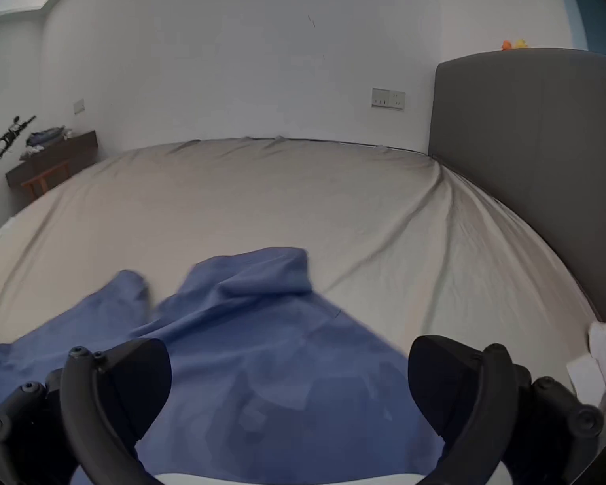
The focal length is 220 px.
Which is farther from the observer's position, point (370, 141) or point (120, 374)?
point (370, 141)

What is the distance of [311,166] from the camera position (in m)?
0.657

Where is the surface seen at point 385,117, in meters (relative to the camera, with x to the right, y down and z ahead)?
(0.427, -0.629, 0.978)

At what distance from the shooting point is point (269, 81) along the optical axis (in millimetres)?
920

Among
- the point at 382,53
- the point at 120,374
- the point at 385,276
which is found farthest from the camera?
the point at 382,53

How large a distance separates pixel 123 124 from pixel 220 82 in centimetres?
78.7

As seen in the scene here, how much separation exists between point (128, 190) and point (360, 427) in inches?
30.65

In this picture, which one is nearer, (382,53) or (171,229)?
(171,229)

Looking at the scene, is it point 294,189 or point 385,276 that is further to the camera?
point 294,189

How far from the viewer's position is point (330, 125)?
1.038 m

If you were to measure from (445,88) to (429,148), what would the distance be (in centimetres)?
33.3

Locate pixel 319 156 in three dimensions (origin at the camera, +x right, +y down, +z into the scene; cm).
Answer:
(6.2, -30.6, 75.7)

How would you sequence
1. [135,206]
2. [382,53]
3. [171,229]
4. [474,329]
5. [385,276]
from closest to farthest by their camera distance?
1. [474,329]
2. [385,276]
3. [171,229]
4. [135,206]
5. [382,53]

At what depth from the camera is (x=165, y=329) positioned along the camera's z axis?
0.191 m

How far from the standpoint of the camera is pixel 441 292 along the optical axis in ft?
0.842

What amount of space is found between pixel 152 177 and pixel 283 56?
83.1cm

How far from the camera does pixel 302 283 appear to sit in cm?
26.6

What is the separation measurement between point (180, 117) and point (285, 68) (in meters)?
0.658

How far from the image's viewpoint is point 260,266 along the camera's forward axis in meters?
0.276

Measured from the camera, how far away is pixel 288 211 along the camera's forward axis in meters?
0.422

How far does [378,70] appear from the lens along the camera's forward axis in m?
0.841

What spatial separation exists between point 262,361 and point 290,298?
0.082 metres

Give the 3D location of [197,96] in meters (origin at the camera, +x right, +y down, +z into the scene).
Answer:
(-0.567, -0.799, 0.965)
